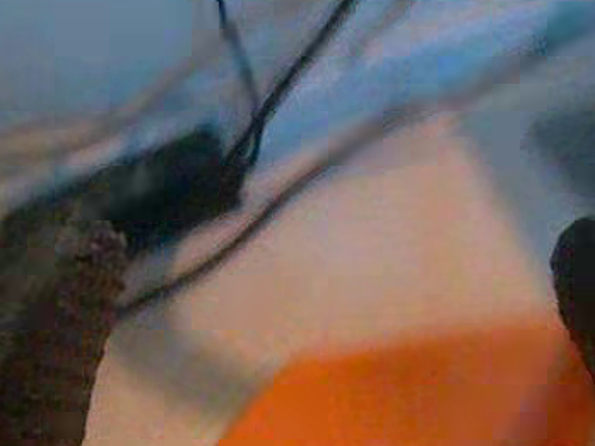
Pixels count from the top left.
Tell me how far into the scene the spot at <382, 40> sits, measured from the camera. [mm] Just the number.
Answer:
379
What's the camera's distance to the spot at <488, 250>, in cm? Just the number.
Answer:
29.3
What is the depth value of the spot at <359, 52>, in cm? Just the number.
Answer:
38.1
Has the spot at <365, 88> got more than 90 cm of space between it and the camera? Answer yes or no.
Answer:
No.
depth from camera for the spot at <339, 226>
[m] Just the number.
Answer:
0.335
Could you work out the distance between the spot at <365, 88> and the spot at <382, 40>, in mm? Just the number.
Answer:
28
